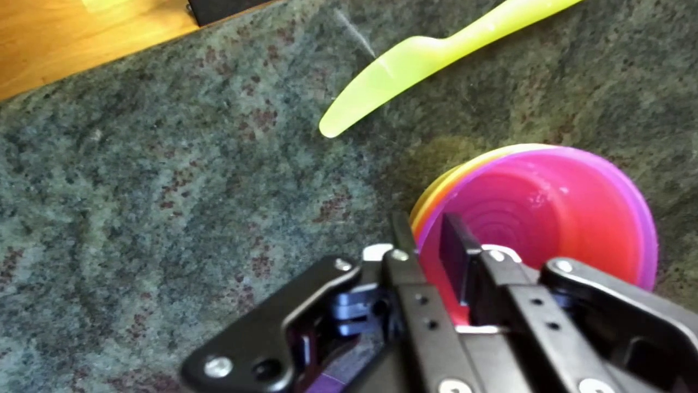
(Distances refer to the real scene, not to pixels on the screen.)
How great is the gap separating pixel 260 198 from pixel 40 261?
0.402ft

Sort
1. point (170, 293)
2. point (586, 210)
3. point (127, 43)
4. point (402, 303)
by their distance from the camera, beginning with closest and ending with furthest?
1. point (402, 303)
2. point (586, 210)
3. point (170, 293)
4. point (127, 43)

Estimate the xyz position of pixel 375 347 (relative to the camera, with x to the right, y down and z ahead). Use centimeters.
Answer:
(1.5, 9.3, 24.9)

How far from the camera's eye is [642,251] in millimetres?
184

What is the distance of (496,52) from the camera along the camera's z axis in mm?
223

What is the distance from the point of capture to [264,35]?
208mm

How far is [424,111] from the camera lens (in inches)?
8.84

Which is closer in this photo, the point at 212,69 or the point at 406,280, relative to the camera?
the point at 406,280

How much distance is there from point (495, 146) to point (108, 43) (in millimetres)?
1108

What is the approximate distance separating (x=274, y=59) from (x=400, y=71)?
6.8 cm

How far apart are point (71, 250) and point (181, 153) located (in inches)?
3.17

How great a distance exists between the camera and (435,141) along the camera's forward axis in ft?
0.749

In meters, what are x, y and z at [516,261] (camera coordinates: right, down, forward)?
(0.052, 0.020, 0.127)

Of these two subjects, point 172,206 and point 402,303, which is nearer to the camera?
point 402,303

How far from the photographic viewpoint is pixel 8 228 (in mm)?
211

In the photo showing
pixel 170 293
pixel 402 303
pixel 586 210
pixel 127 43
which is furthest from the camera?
pixel 127 43

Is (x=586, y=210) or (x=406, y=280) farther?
(x=586, y=210)

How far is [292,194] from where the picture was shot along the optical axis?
0.225 metres

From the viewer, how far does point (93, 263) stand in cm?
22.0

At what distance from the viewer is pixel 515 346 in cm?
9.0

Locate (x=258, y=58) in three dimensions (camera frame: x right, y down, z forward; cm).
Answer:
(-4.9, -7.3, 21.0)

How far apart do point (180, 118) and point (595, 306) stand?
0.200m

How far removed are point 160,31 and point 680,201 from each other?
1115 millimetres
